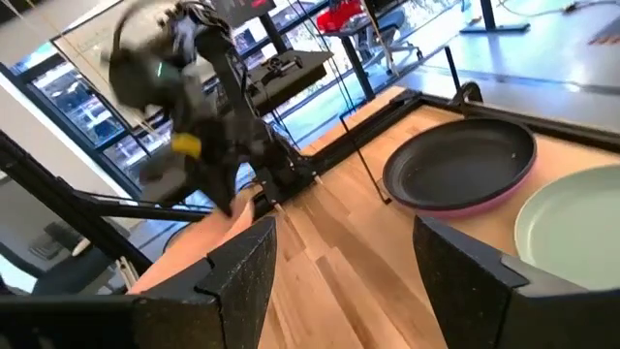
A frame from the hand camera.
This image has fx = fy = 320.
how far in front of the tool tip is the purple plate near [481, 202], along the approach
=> 22.6cm
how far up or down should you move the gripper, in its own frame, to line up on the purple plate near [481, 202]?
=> down 9.6cm
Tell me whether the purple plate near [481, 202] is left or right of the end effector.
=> right
